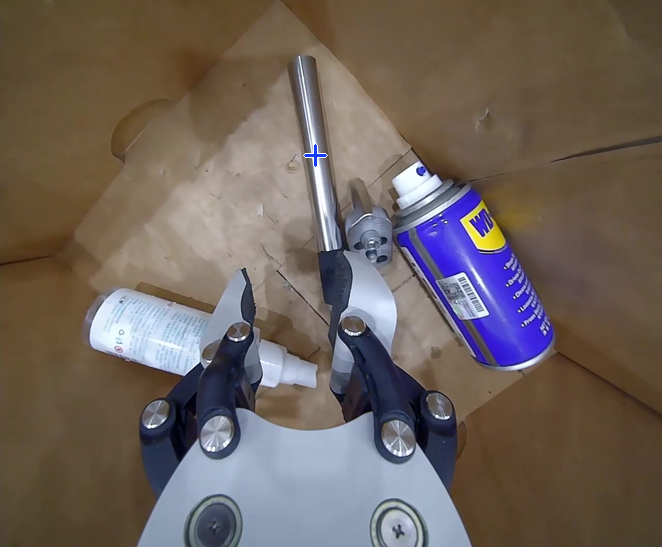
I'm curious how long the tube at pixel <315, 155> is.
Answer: 105 millimeters
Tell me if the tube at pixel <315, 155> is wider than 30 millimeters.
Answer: Nope
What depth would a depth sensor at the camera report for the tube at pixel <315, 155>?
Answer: 137 millimeters
